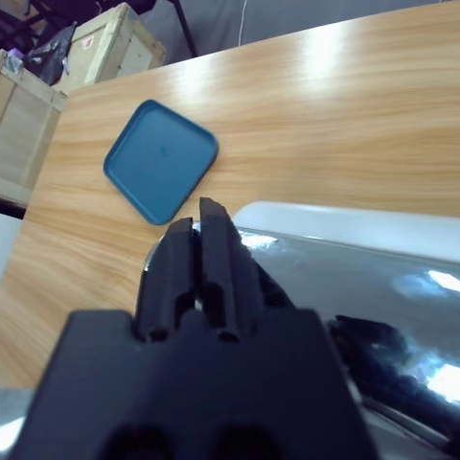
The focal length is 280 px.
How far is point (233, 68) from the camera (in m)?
0.45
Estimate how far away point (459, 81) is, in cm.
27.4
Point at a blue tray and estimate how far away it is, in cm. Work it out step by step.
Pixel: (161, 155)
Edge pixels: (128, 200), (186, 119)
Apparent size = sqrt((186 - 128)^2 + (200 - 119)^2) = 100 px
Actual size: about 16.7 cm
Depth = focal length * actual size / apparent size = 280 * 16.7 / 100 = 46.8 cm
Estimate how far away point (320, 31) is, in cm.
37.9
